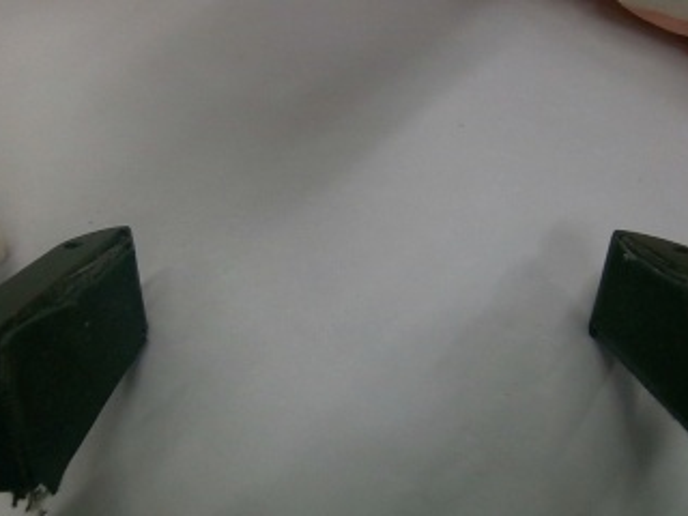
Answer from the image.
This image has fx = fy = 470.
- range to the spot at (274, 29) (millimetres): 132
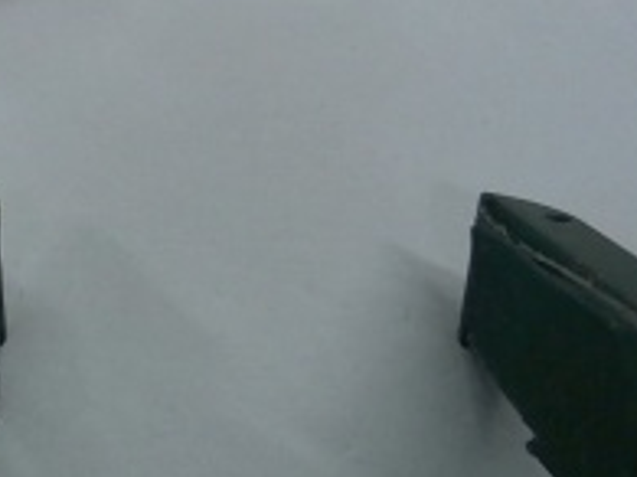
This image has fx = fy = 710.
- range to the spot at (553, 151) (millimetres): 149
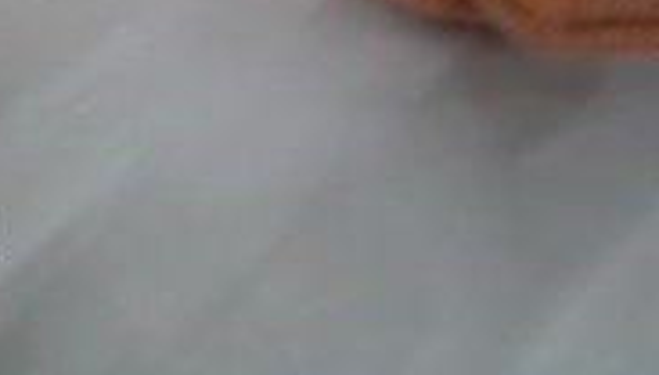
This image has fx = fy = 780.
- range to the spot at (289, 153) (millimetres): 137
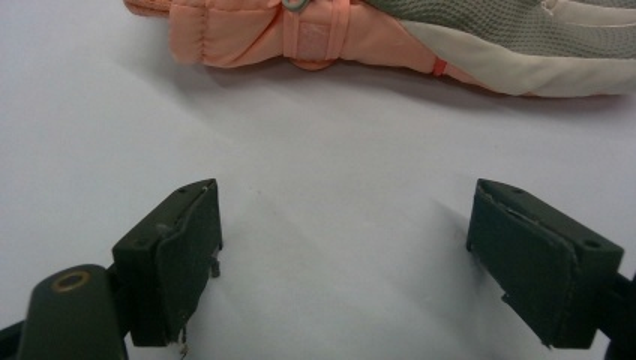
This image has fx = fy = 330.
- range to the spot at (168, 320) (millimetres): 64
